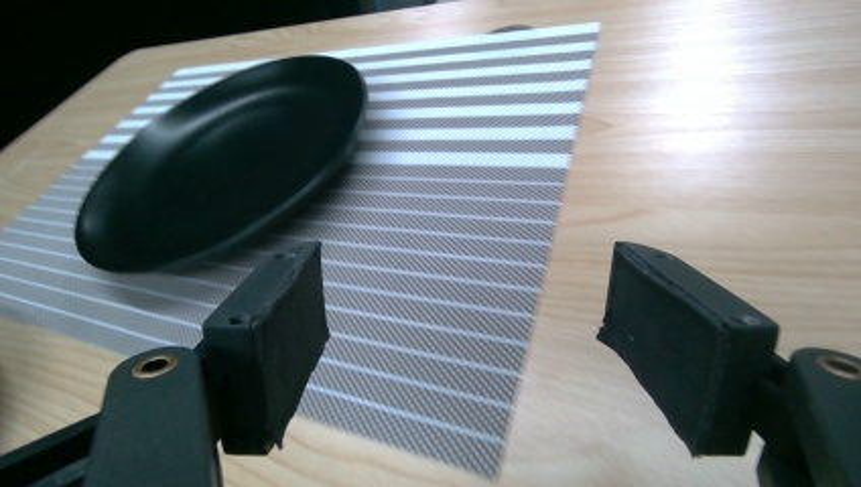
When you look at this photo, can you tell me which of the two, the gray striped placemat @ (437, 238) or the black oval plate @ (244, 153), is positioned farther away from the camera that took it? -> the black oval plate
